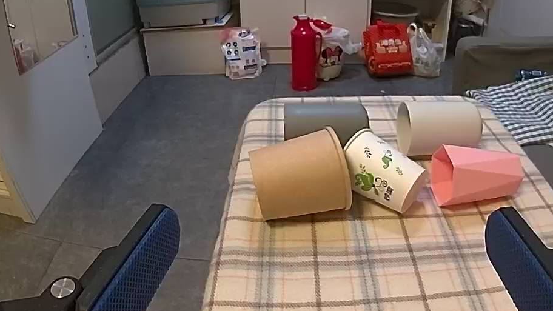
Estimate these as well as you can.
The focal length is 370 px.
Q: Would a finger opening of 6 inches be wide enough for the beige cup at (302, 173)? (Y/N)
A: Y.
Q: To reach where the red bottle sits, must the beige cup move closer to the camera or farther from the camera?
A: Farther.
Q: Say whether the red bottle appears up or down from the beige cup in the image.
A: Up.
